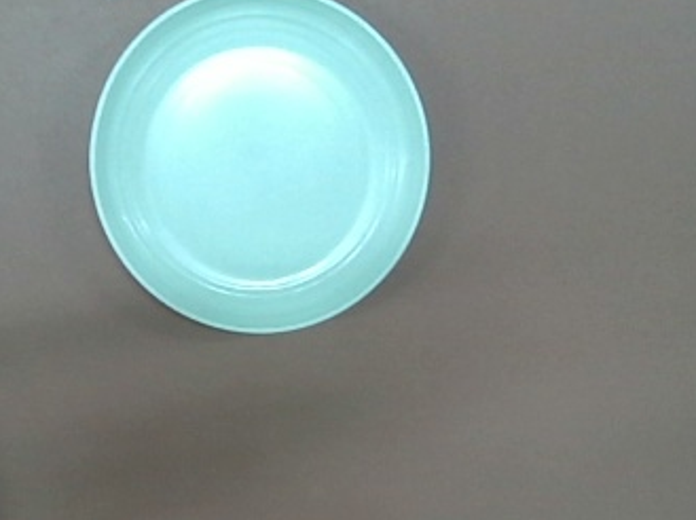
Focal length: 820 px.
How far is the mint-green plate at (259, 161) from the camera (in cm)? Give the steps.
Physical size ~ 19.7 cm
Edge pixels: (92, 159), (428, 159)
Apparent size = 428 - 92 = 336 px
Distance = focal length * physical size / apparent size = 820 * 19.7 / 336 = 48.1 cm
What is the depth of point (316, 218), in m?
0.506
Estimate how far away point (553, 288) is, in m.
0.543
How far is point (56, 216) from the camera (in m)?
0.493
